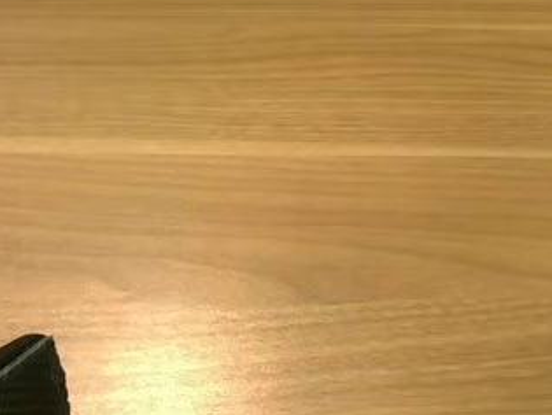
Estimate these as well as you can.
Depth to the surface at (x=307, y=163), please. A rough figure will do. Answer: 12 in
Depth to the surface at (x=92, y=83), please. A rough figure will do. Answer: 14 in
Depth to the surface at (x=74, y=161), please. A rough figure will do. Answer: 12 in
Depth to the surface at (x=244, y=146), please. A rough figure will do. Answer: 13 in
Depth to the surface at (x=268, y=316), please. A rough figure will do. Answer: 10 in
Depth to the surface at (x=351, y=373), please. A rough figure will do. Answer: 9 in
